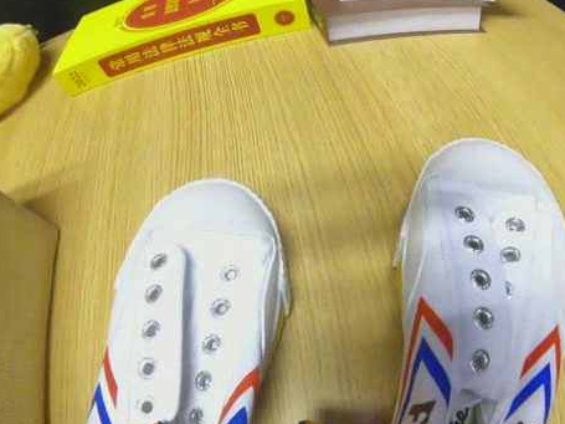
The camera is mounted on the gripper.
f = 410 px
Which one is farther, camera-wise: the spot at pixel <143, 173> or the spot at pixel <147, 407>?
A. the spot at pixel <147, 407> B. the spot at pixel <143, 173>
B. the spot at pixel <143, 173>
how far apart the spot at pixel <198, 76> and the spot at pixel <360, 123>
A. 0.164 metres B. 0.105 metres
A. 0.164 metres
Pick the farther one: the spot at pixel <198, 76> or the spot at pixel <360, 123>.
A. the spot at pixel <360, 123> B. the spot at pixel <198, 76>
B. the spot at pixel <198, 76>
Looking at this photo, what's the depth of the spot at pixel <54, 192>?
A. 0.175 metres B. 0.292 metres
B. 0.292 metres
